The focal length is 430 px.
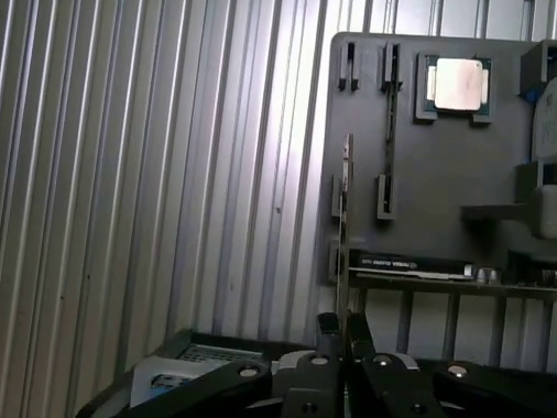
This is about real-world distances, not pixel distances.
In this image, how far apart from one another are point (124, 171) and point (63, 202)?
2.45 inches

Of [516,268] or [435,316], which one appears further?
[435,316]

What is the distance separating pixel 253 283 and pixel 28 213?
0.211m

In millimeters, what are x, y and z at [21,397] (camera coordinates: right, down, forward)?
(-223, 164, 391)

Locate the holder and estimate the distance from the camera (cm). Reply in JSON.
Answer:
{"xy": [439, 175], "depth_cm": 35.4}

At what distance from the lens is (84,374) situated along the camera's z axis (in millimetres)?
385

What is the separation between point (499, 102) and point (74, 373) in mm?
431

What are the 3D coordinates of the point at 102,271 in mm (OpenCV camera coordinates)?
(-152, 54, 387)

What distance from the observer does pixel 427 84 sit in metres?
0.345

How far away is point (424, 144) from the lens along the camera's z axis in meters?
0.356

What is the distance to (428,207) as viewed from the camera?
0.354 m

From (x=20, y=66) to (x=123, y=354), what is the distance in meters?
0.274

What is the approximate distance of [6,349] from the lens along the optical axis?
39.4 centimetres

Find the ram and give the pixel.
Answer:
(342, 230)

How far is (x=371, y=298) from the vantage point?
366mm

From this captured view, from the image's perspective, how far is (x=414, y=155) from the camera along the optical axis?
0.356 m

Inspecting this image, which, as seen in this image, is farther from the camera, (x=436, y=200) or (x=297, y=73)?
(x=297, y=73)

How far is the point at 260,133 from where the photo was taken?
1.248ft
